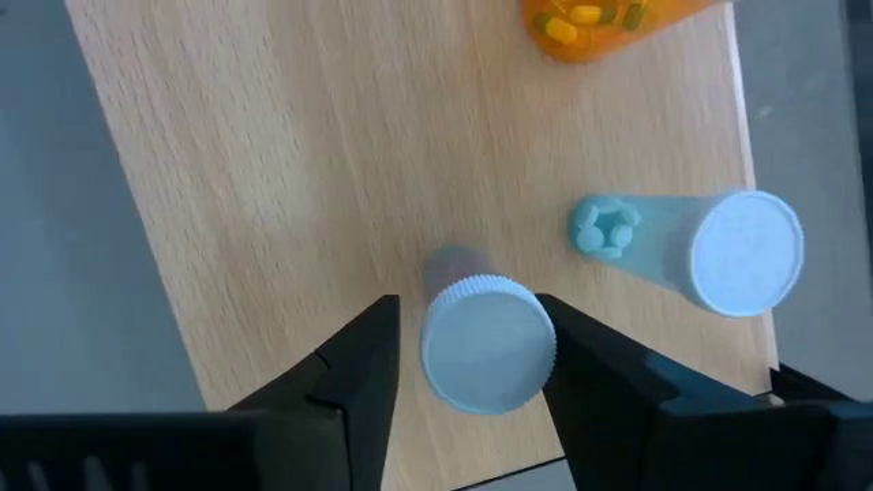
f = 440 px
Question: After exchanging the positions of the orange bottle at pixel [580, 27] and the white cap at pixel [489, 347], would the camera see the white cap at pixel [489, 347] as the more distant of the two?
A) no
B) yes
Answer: B

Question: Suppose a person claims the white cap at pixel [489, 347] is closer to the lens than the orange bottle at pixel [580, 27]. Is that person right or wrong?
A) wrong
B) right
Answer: B

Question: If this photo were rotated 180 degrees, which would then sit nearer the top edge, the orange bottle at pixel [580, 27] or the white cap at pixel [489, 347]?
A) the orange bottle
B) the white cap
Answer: B

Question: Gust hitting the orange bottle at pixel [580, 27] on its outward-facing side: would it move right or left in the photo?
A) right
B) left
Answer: B

